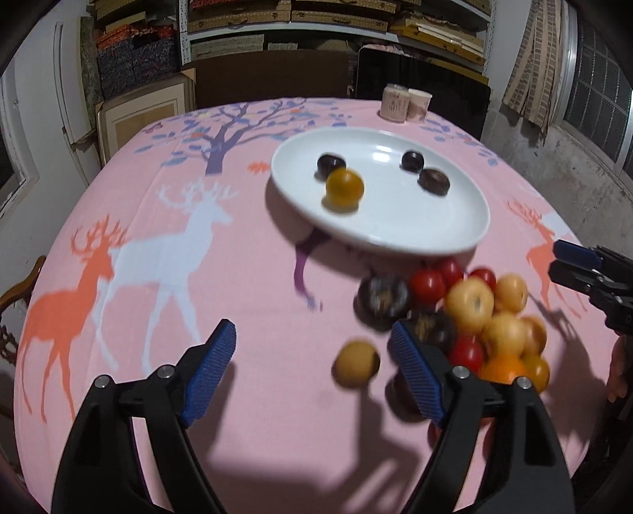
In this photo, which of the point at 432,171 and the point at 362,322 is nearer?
the point at 362,322

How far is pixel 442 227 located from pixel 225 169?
27.7 cm

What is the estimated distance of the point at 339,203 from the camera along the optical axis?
226 mm

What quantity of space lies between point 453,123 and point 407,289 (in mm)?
1652

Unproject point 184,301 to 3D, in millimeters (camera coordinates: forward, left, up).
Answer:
(167, 99, -31)

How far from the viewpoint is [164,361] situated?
0.134 meters

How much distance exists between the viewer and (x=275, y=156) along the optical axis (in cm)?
24.5

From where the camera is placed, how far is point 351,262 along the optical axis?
0.207 meters

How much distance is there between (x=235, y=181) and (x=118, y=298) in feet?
0.621

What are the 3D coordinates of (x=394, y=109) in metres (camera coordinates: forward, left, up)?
(0.468, -0.190, 0.354)

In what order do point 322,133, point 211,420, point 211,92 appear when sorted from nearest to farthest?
point 211,420 → point 322,133 → point 211,92

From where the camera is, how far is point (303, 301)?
179 millimetres

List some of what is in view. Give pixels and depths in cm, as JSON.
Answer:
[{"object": "white plate", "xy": [396, 245], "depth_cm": 16.9}, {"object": "small tan fruit", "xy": [355, 364], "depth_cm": 13.0}, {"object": "brown round fruit", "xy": [434, 181], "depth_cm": 26.6}, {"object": "orange fruit", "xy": [344, 188], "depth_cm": 21.7}]

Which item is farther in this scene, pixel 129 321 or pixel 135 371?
pixel 129 321

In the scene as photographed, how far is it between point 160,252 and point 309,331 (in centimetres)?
15.4

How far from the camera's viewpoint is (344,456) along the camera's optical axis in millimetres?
108

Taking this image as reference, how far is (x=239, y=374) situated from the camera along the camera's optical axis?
138 mm

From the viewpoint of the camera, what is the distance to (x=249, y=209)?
243 millimetres
